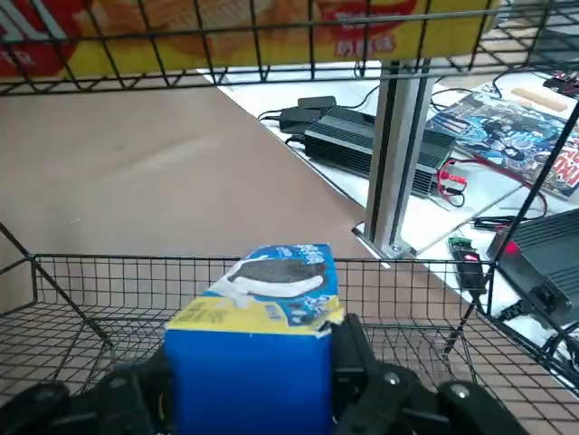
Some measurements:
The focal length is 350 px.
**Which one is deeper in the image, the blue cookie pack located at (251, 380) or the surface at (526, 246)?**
the surface at (526, 246)

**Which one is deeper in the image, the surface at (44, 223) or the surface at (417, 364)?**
the surface at (44, 223)

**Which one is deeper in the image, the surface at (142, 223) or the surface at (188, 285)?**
the surface at (142, 223)

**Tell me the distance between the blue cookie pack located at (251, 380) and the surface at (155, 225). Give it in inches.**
19.9 inches

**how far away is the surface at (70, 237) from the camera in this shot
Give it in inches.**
22.0 inches

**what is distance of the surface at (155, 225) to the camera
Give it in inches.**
22.3 inches

